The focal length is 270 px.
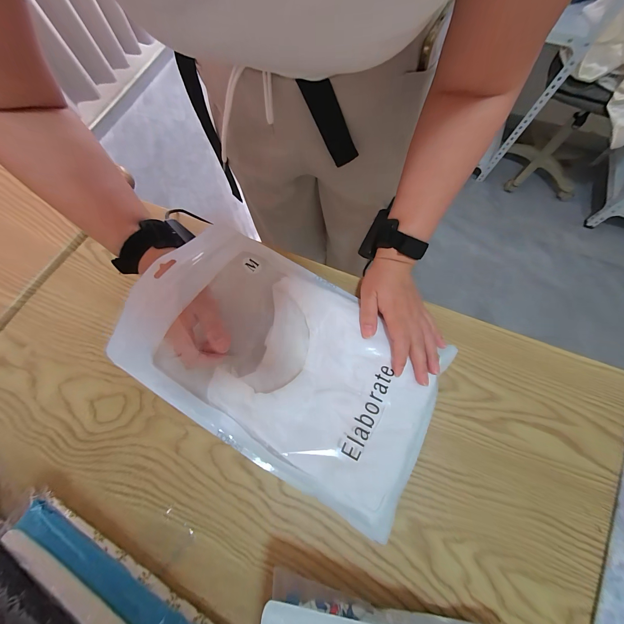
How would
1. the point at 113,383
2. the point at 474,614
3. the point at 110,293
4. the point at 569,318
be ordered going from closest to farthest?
the point at 474,614, the point at 113,383, the point at 110,293, the point at 569,318

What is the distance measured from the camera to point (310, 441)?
28.9cm

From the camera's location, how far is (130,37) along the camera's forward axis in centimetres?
132.3

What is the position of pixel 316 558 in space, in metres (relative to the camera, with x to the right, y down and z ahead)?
(0.005, 0.257, 0.278)

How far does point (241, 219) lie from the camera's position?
1.32 meters

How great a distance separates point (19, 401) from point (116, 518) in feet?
0.62

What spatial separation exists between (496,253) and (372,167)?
1.13 m

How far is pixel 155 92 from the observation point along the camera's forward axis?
5.467 ft

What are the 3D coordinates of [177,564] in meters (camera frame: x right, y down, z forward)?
(-0.139, 0.261, 0.275)

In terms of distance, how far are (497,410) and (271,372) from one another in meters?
0.28

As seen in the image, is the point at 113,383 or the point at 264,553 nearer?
the point at 264,553

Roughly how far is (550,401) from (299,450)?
12.18 inches

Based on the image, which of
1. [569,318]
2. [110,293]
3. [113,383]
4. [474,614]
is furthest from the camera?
[569,318]

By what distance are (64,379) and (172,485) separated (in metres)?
0.19

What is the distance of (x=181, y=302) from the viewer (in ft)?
0.91

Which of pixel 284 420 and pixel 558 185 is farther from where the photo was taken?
pixel 558 185

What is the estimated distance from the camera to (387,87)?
33.7 centimetres

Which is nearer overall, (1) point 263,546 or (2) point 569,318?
(1) point 263,546

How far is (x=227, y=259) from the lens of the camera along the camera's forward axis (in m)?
0.32

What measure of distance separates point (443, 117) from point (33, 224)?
0.58 metres

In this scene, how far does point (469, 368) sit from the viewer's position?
13.25 inches

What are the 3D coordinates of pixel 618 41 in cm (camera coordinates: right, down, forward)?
(96.1, -85.1, 83.7)

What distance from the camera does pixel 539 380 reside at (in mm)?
332
